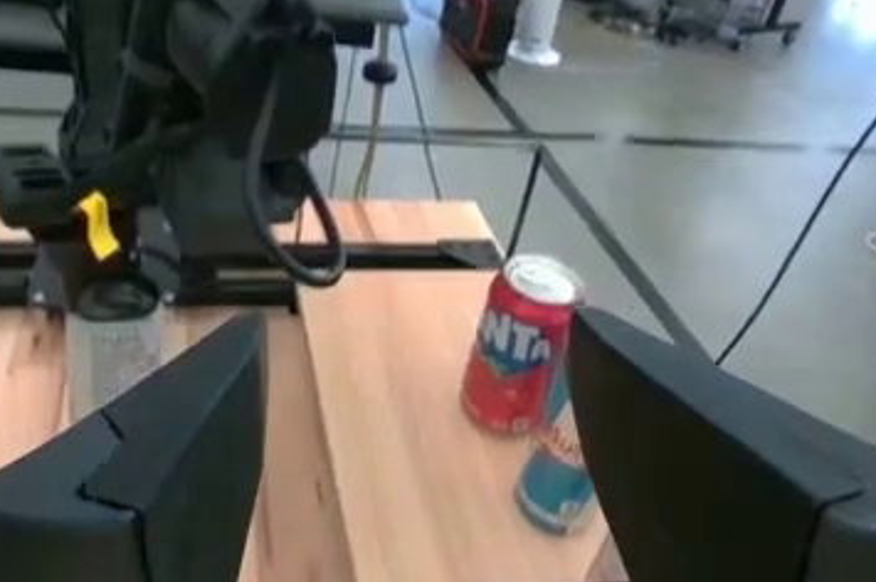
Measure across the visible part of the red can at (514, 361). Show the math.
True span ≈ 12.8 cm
Endpoints: (494, 429), (546, 257)
Span in the image = sqrt((546 - 494)^2 + (429 - 257)^2) = 180 px
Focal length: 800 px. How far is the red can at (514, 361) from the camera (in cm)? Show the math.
Depth = focal length * true span / span in the image = 800 * 12.8 / 180 = 56.9 cm
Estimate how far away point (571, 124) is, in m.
3.28
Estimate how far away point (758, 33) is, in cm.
461.3
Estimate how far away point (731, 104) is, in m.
3.70
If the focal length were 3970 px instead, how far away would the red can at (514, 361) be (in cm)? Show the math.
Depth = focal length * true span / span in the image = 3970 * 12.8 / 180 = 282.3 cm
